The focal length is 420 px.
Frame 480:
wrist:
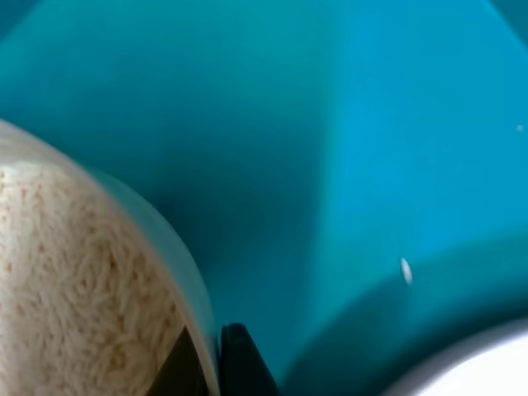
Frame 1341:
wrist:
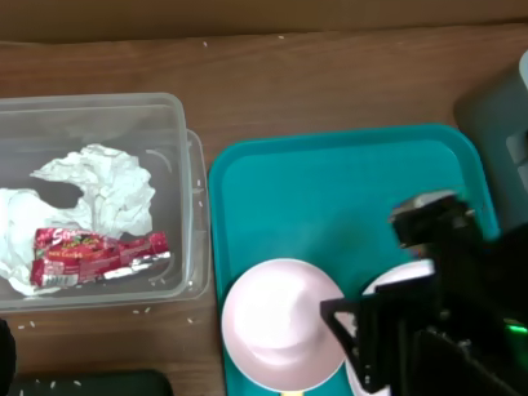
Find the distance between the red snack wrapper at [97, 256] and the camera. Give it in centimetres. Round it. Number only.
40
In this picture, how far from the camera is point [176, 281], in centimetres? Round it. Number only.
44
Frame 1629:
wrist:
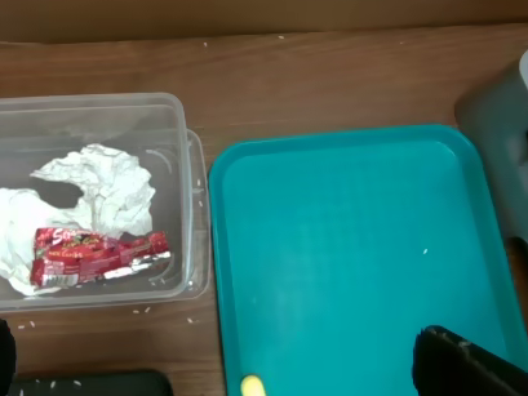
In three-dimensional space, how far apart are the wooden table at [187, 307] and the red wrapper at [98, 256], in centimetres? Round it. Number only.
11
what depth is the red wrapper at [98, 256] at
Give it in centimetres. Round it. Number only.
40
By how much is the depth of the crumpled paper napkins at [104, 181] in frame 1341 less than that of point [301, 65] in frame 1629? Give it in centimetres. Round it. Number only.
8
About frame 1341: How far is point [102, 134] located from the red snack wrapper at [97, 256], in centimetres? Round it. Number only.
13
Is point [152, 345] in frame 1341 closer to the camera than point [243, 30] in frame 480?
no
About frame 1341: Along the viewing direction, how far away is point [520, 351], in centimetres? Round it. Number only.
19
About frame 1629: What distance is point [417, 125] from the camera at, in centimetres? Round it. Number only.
50
